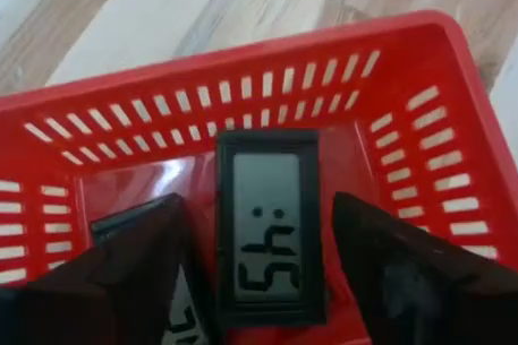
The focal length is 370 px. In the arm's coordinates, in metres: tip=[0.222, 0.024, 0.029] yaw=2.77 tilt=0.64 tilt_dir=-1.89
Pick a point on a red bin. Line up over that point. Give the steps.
Red bin: at (431, 153)
Going straight down, the gripper lands at: (258, 220)
Error right in the image ≈ 0.057 m
Error up in the image ≈ 0.019 m
Image right, in the arm's axes = (cos(yaw), sin(yaw)) = (cos(2.77), sin(2.77)) = (-0.932, 0.363)
Image up, in the arm's axes = (-sin(yaw), cos(yaw)) = (-0.363, -0.932)
Move = error right · image right + error up · image up = 0.057 · (-0.932, 0.363) + 0.019 · (-0.363, -0.932) = (-0.060, 0.003) m
New position = tip + move = (0.222, 0.024) + (-0.060, 0.003) = (0.162, 0.027) m
Length of the move = √((-0.060)² + 0.003²) = 0.060 m
Lined up to begin with (within 0.02 m)? 0.060 ≥ 0.02, so no
